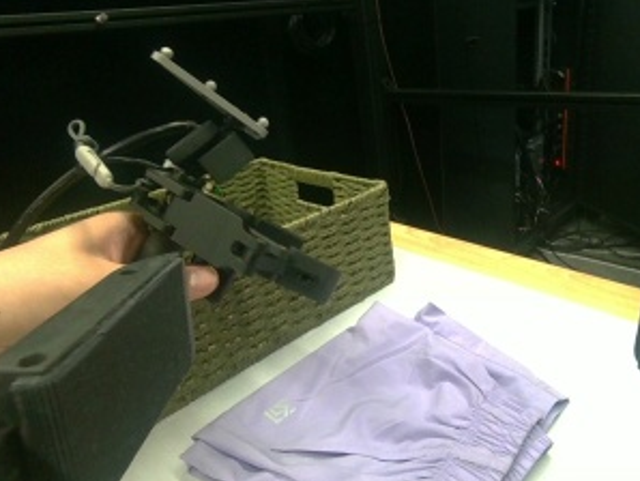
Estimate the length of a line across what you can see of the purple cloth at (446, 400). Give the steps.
True span ≈ 25.0 cm
Edge pixels: (243, 400), (565, 400)
Apparent span = 565 - 243 = 322 px
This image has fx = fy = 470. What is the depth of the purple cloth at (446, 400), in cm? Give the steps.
Distance = focal length * true span / apparent span = 470 * 25.0 / 322 = 36.5 cm
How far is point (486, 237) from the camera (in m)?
1.90
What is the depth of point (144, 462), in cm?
34.8
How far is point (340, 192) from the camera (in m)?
0.57
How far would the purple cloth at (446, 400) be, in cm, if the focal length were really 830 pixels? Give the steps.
Distance = focal length * true span / apparent span = 830 * 25.0 / 322 = 64.4 cm
